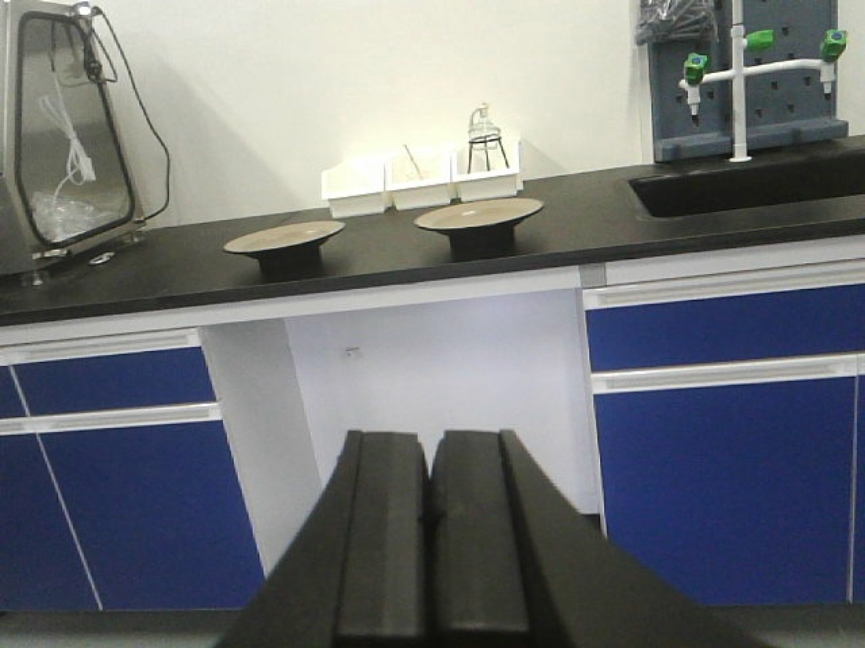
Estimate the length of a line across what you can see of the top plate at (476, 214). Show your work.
Physical span ≈ 21.8 cm
Endpoints: (415, 222), (543, 206)
Span in pixels = √((543 - 415)² + (222 - 206)²) = 129 px
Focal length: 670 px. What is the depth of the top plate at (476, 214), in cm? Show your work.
Distance from the camera = focal length · physical span / span in pixels = 670 · 21.8 / 129 = 113.2 cm
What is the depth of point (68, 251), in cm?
149.3
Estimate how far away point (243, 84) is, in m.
1.783
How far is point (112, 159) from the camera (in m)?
1.724
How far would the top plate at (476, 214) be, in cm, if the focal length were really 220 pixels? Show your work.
Distance from the camera = focal length · physical span / span in pixels = 220 · 21.8 / 129 = 37.2 cm
